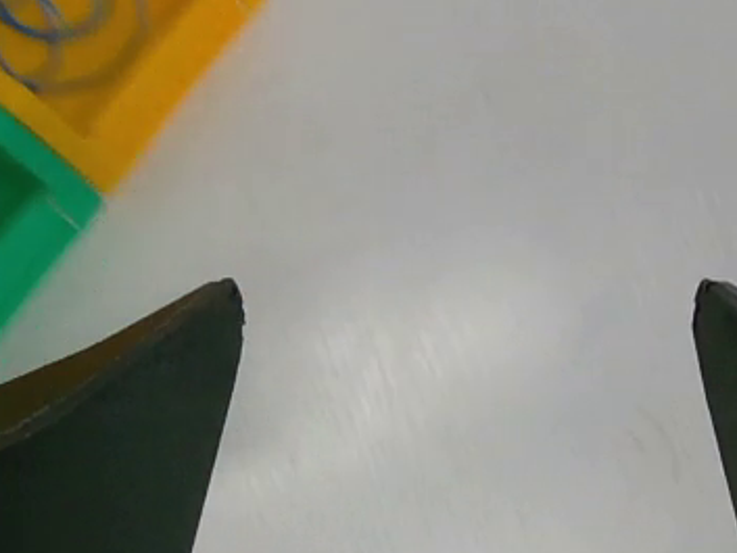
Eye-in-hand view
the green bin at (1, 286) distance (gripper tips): 24.5 cm
